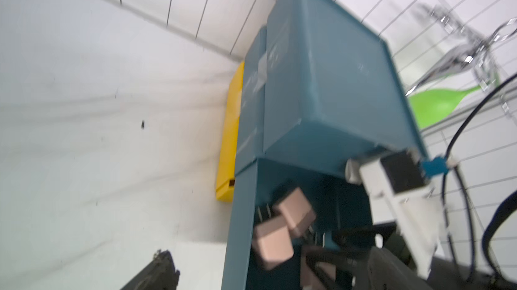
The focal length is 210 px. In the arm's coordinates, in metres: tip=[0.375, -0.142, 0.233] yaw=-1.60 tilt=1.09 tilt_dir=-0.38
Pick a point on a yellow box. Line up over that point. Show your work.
Yellow box: pixel (229, 147)
Where the gripper would land: (170, 262)
Error right in the picture ≈ 0.040 m
Error up in the picture ≈ 0.133 m
Picture right, in the arm's axes = (cos(yaw), sin(yaw)) = (cos(-1.60), sin(-1.60)) = (-0.029, -1.000)
Picture up, in the arm's axes = (-sin(yaw), cos(yaw)) = (1.000, -0.029)
Move = error right × picture right + error up × picture up = 0.040 × (-0.029, -1.000) + 0.133 × (1.000, -0.029) = (0.132, -0.044) m
Target = tip + move = (0.375, -0.142) + (0.132, -0.044) = (0.507, -0.186) m
Distance to move = √(0.132² + (-0.044)²) = 0.139 m
Already lined up (within 0.02 m)? 0.139 ≥ 0.02, so no
